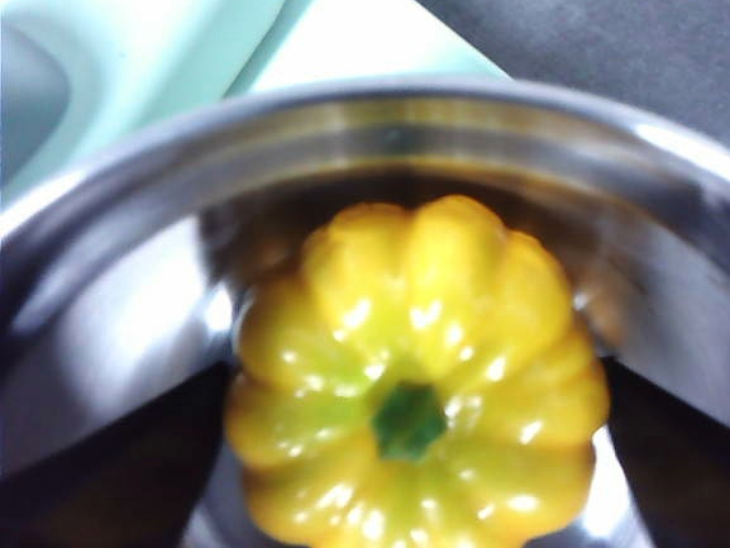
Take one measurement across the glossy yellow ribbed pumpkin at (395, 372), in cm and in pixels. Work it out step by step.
Real size ≈ 6.2 cm
Edges: (243, 372), (601, 372)
Apparent size = 601 - 243 = 358 px
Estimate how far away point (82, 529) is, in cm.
7.7
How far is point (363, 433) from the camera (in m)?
0.092
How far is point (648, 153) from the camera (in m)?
0.125
